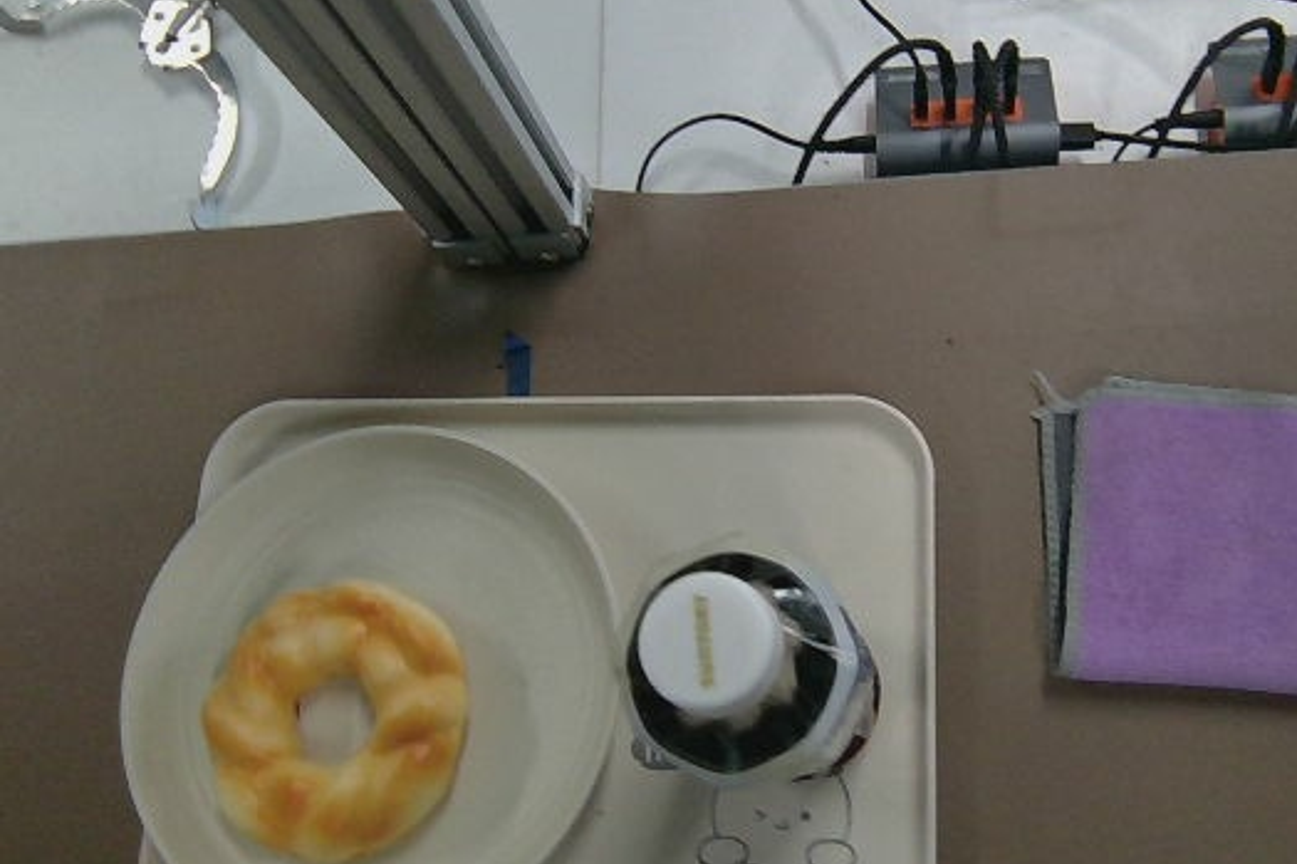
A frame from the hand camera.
### Does a 5 centimetres opening suffice to grasp the white cap at <711, 647> across its width? Yes or no?
yes

### Estimate depth: the white cap at <711, 647>.
approx. 24.8 centimetres

